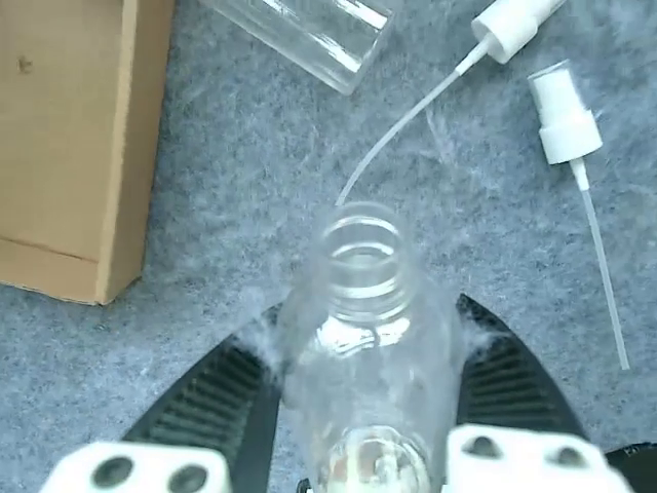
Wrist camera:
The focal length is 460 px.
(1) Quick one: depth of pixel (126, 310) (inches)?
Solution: Pixel (126, 310) sits about 10.2 inches away.
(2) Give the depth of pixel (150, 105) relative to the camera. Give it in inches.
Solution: I'd estimate 8.1 inches.
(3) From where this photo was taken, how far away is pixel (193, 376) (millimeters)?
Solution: Close to 100 millimeters.
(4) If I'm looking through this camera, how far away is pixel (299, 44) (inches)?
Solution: It's 8.1 inches away.
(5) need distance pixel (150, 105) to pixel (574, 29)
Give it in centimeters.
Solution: 18.5 centimeters
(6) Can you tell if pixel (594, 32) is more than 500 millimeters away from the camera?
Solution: No
